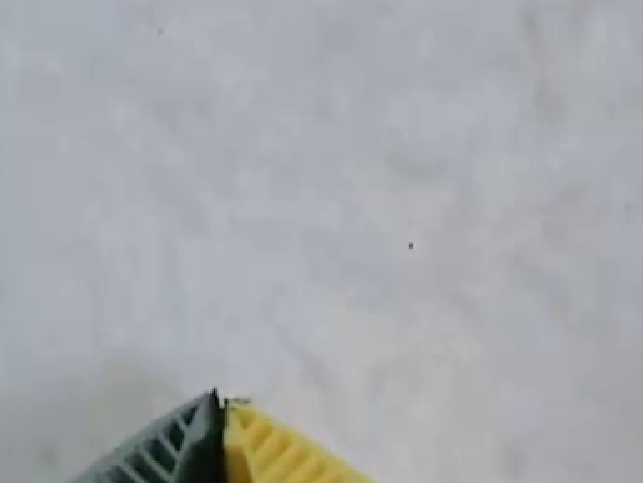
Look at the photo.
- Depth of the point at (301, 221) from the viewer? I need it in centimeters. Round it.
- 15 cm
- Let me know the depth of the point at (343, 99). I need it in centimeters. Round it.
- 15 cm
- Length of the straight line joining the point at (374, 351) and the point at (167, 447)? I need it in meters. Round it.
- 0.05 m
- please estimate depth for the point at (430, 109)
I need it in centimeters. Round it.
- 15 cm
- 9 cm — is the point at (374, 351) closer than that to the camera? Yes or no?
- no
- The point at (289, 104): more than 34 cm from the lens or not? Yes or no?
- no
